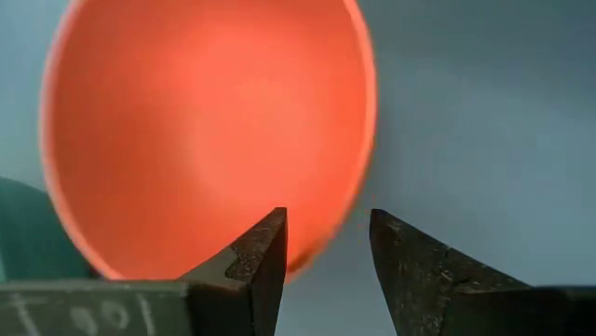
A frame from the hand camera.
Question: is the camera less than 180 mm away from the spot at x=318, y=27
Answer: Yes

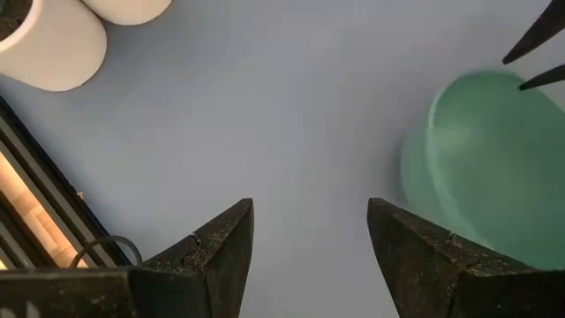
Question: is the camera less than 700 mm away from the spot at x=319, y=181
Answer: Yes

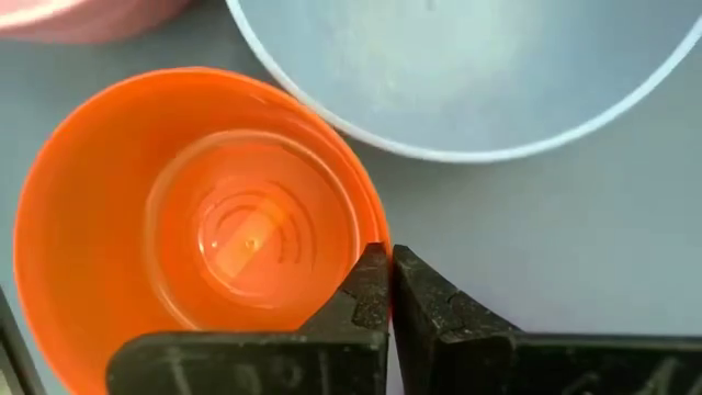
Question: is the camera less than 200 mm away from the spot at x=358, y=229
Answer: Yes

